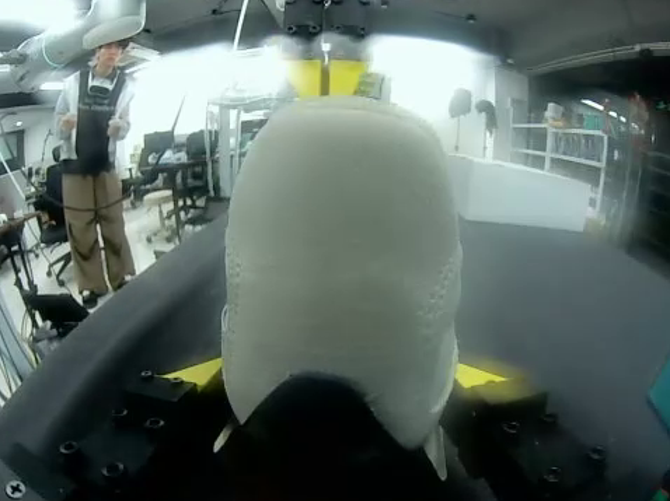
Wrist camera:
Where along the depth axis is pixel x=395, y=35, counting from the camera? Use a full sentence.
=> The range from the camera to pixel x=395, y=35 is 371.6 cm.
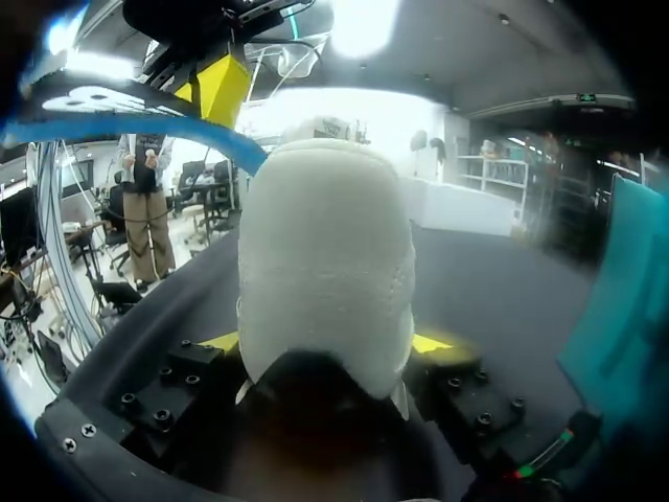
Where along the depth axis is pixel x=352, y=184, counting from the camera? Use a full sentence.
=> The range from the camera to pixel x=352, y=184 is 6.2 cm.
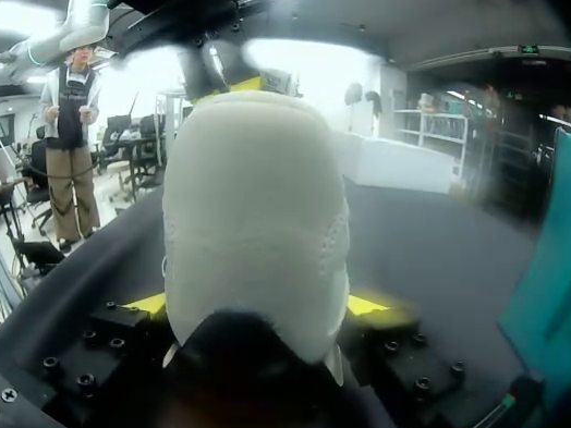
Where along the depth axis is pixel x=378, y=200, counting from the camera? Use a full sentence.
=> The range from the camera to pixel x=378, y=200 is 38.5 cm.
